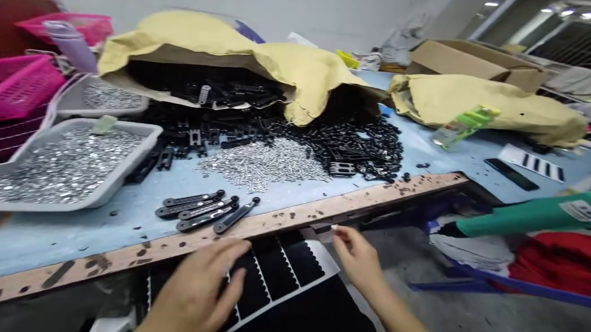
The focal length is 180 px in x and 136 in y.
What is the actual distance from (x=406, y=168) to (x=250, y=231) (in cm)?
48.0

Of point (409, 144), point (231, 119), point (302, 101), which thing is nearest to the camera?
point (231, 119)

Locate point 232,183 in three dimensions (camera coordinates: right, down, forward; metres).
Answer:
(-0.137, 0.049, 0.391)

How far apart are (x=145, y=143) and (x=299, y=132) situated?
0.381 meters

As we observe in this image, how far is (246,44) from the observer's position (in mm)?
516

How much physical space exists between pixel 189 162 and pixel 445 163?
74.6 cm

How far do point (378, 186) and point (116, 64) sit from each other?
674mm

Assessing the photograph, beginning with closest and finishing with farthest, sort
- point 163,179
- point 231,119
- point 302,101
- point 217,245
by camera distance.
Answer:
point 217,245, point 163,179, point 231,119, point 302,101

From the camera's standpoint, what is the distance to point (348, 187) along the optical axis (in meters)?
0.444

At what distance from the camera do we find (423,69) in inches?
42.60

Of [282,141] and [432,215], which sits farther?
[432,215]

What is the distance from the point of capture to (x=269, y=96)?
529 millimetres

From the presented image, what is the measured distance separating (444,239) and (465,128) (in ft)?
1.681

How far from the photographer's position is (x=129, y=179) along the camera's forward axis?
341mm

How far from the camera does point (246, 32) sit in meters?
1.027

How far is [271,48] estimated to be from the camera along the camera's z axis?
0.564m

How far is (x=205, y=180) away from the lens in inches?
15.05

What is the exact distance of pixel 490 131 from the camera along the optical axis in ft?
2.280

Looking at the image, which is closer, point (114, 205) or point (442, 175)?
point (114, 205)

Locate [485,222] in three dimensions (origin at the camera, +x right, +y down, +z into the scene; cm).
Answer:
(26.4, 10.2, 26.1)

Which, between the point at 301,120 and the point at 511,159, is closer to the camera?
the point at 301,120

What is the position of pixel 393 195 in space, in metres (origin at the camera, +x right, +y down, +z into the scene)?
(0.245, 0.096, 0.459)

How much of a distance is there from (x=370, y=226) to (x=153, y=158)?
1138 millimetres
